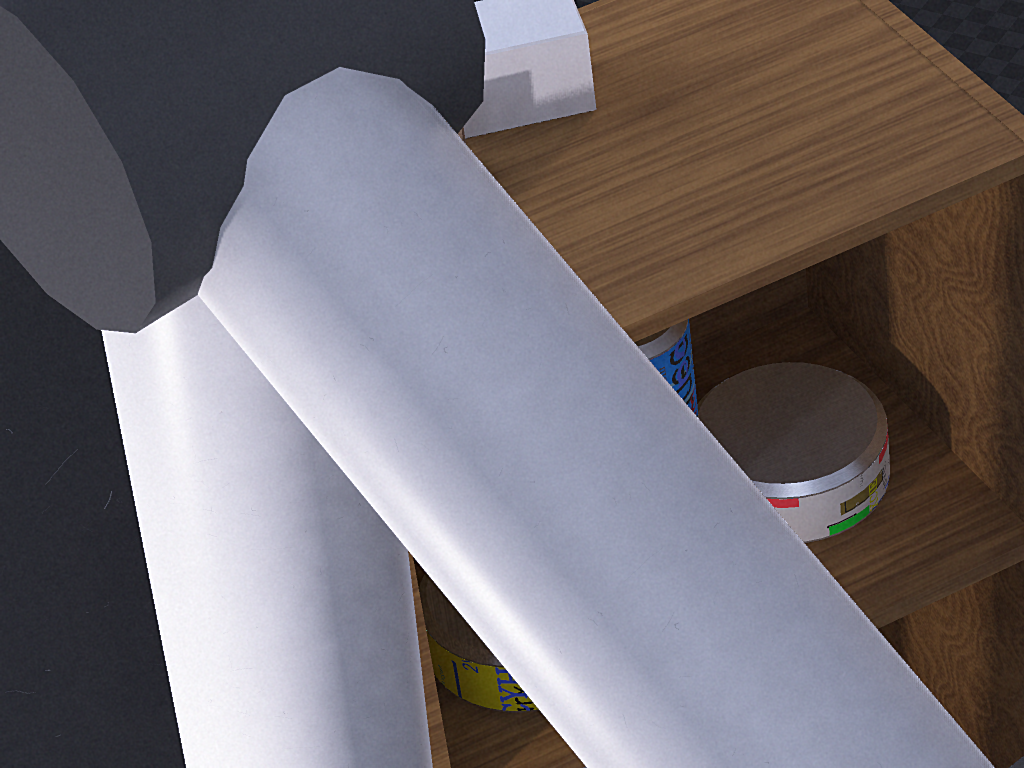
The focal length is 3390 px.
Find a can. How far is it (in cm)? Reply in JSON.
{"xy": [804, 442], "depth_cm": 142.4}
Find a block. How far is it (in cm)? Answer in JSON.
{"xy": [532, 64], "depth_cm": 131.3}
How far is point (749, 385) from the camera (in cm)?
145.5
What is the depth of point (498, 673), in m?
1.354
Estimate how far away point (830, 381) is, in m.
1.451
